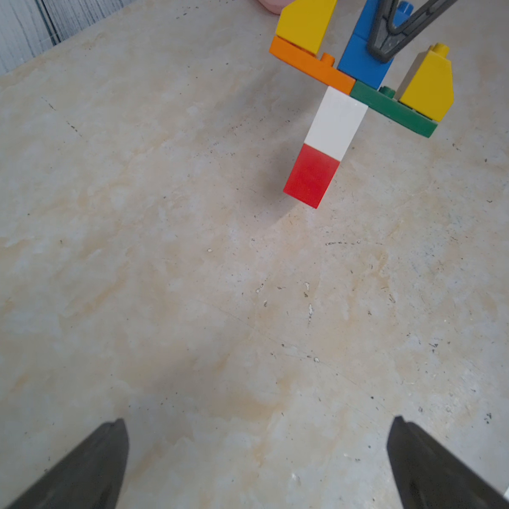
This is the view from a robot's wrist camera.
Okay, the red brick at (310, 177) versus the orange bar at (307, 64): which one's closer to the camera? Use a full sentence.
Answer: Between the red brick at (310, 177) and the orange bar at (307, 64), the lens is nearest to the orange bar.
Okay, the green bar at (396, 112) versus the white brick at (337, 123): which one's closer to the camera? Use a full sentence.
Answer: Between the green bar at (396, 112) and the white brick at (337, 123), the lens is nearest to the green bar.
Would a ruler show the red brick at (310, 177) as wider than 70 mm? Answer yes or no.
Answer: no
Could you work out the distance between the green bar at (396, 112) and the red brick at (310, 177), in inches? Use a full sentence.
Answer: A string stretched from the green bar at (396, 112) to the red brick at (310, 177) would measure 3.0 in.
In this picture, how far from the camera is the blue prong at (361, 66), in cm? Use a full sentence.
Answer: From where the picture was taken, the blue prong at (361, 66) is about 17.5 cm away.
